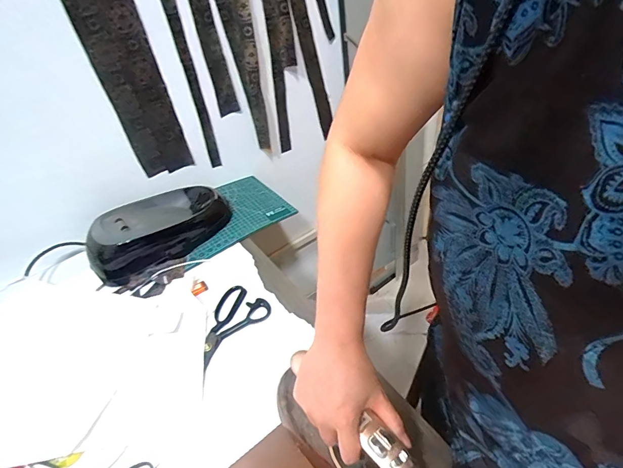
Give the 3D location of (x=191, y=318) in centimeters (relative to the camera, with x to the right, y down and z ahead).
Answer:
(-21.4, 15.0, 70.2)

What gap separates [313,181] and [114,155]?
1.773ft

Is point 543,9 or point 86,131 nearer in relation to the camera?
point 543,9

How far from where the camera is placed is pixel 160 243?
823 millimetres

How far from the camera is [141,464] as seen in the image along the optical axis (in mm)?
530

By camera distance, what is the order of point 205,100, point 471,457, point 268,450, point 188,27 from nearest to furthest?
1. point 471,457
2. point 268,450
3. point 188,27
4. point 205,100

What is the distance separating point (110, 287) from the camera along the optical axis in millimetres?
776

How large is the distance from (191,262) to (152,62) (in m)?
0.40

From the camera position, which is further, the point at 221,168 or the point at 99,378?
the point at 221,168

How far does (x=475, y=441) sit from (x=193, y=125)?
80.9cm

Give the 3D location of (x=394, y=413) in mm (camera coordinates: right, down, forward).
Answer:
(89, 193, 425)

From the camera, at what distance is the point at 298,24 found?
920 mm

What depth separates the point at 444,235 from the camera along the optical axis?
22.9 centimetres

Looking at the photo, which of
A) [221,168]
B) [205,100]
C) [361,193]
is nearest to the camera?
[361,193]

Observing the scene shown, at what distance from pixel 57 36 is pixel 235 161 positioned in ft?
1.41

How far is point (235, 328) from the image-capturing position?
68.0 centimetres

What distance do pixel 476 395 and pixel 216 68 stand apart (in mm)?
818

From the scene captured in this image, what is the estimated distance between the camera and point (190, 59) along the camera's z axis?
80.3 cm

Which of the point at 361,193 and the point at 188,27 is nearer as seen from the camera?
the point at 361,193

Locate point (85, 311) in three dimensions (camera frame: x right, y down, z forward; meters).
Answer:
(-0.418, 0.144, 0.728)

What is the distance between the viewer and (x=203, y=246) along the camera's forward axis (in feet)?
2.78

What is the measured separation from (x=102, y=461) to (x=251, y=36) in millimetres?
822

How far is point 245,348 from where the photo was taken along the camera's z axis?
66.0cm
